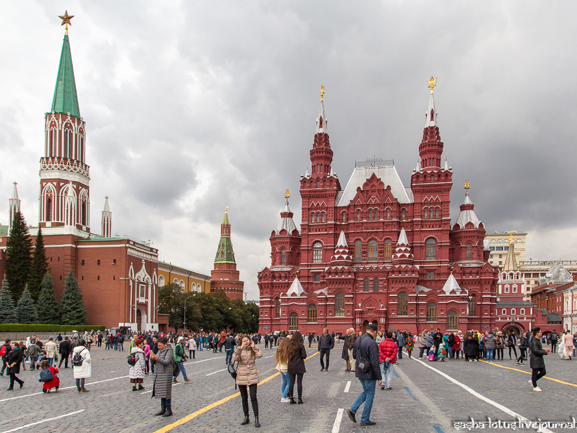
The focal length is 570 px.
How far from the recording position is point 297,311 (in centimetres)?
7252

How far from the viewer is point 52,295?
58.9 meters

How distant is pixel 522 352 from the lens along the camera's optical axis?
25.8m

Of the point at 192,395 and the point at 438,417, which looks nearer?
the point at 438,417

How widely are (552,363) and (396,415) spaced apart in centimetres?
1966

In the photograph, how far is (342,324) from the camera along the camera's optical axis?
70340 millimetres

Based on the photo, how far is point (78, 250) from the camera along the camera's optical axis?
220 ft

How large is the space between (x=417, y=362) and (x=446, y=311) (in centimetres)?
4175

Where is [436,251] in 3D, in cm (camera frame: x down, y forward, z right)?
(447, 7344, 1885)

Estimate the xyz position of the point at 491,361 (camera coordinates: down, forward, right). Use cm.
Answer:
(734, 2912, 1022)

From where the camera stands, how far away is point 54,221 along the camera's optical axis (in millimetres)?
68457

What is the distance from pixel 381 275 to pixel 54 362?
51.7m

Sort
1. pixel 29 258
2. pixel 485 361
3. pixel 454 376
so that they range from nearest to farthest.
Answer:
pixel 454 376
pixel 485 361
pixel 29 258

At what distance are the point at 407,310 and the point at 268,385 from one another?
54.3 meters

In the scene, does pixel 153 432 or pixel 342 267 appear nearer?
pixel 153 432

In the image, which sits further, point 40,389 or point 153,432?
point 40,389

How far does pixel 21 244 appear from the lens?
6132cm

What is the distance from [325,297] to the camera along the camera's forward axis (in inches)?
2830

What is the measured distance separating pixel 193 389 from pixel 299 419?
692cm

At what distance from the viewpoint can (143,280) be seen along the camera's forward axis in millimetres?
69403

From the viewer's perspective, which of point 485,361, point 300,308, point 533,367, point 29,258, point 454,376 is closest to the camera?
point 533,367

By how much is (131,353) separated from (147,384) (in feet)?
5.67

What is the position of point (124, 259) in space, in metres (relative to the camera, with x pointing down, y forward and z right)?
(4.98, 65.45, -18.69)
